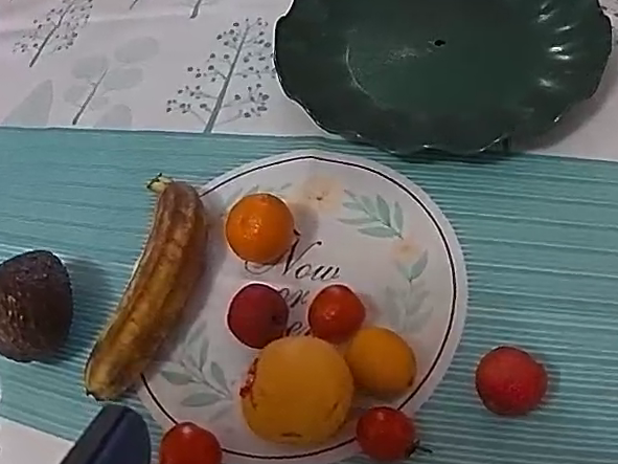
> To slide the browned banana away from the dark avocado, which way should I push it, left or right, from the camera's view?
right
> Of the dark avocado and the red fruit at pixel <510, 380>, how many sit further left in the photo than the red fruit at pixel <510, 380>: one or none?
one
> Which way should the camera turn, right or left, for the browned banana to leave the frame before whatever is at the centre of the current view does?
right
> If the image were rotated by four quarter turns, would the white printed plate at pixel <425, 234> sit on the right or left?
right
